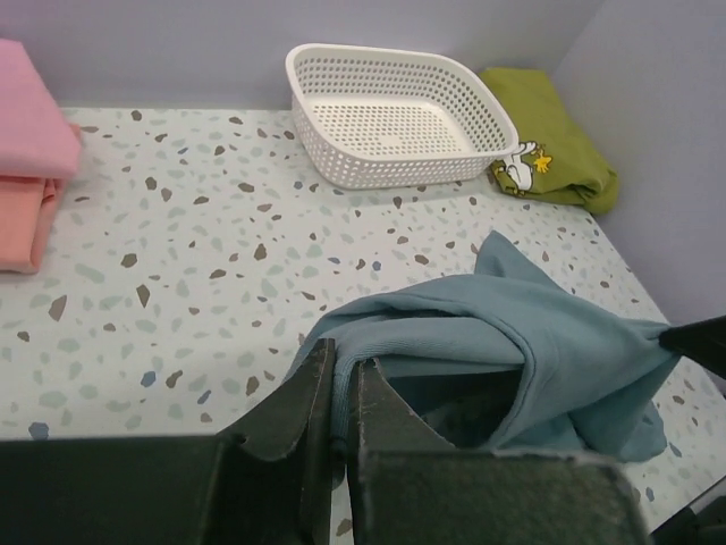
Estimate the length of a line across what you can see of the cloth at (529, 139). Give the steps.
Actual span ≈ 29.4 cm
Edges: (482, 73), (574, 203)
Apparent span = √((574 - 482)² + (203 - 73)²) = 159 px
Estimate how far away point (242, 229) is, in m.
0.537
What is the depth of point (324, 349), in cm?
12.9
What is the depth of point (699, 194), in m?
0.700
